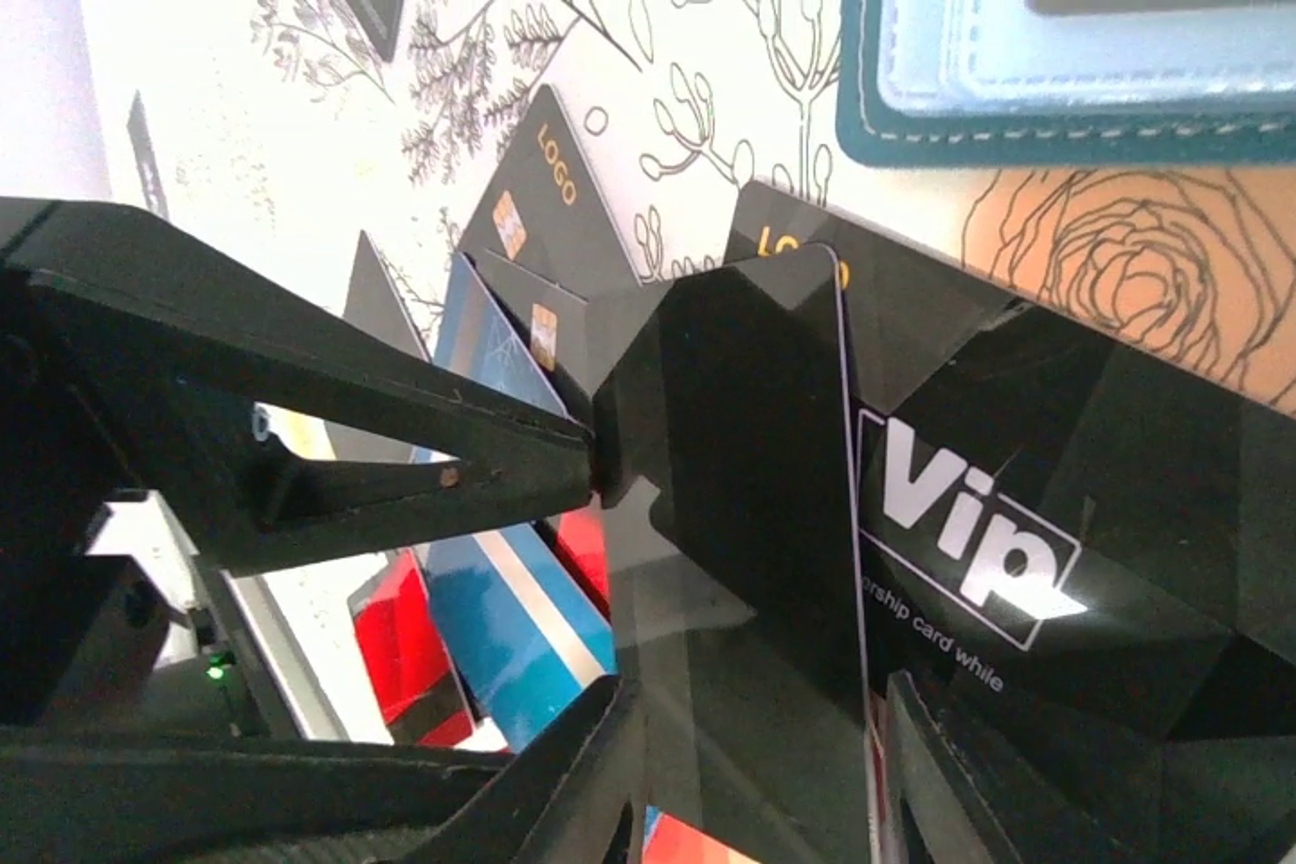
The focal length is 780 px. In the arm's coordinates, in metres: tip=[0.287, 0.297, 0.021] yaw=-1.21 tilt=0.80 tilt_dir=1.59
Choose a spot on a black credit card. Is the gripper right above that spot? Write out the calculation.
Black credit card: at (902, 341)
Going straight down, the gripper lands at: (826, 686)
Gap right in the picture ≈ 0.010 m
Gap up in the picture ≈ 0.046 m
Picture right, in the arm's axes = (cos(yaw), sin(yaw)) = (cos(-1.21), sin(-1.21)) = (0.353, -0.936)
Picture up, in the arm's axes = (-sin(yaw), cos(yaw)) = (0.936, 0.353)
Move = gap right · picture right + gap up · picture up = 0.010 · (0.353, -0.936) + 0.046 · (0.936, 0.353) = (0.047, 0.007) m
New position = tip + move = (0.287, 0.297) + (0.047, 0.007) = (0.334, 0.304) m
Distance to move = √(0.047² + 0.007²) = 0.048 m
Lined up (within 0.02 m)? 0.048 ≥ 0.02, so no
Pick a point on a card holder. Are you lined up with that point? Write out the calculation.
Card holder: at (989, 81)
Going straight down, the gripper lands at: (826, 686)
Gap right in the picture ≈ 0.026 m
Gap up in the picture ≈ 0.068 m
Picture right, in the arm's axes = (cos(yaw), sin(yaw)) = (cos(-1.21), sin(-1.21)) = (0.353, -0.936)
Picture up, in the arm's axes = (-sin(yaw), cos(yaw)) = (0.936, 0.353)
Move = gap right · picture right + gap up · picture up = 0.026 · (0.353, -0.936) + 0.068 · (0.936, 0.353) = (0.073, 0.000) m
New position = tip + move = (0.287, 0.297) + (0.073, 0.000) = (0.360, 0.297) m
Distance to move = √(0.073² + 0.000²) = 0.073 m
Lined up (within 0.02 m)? 0.073 ≥ 0.02, so no
